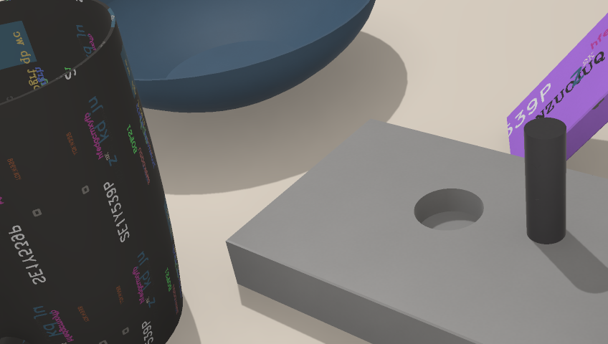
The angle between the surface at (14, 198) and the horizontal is 89°.
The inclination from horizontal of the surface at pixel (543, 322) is 0°.
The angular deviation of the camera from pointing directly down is 57°.
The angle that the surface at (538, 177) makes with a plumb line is 0°.
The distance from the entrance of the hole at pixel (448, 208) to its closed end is 10 millimeters.
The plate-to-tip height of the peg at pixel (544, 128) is 37 millimeters.
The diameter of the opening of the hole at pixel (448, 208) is 22 millimeters.
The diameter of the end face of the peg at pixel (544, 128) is 11 millimeters.
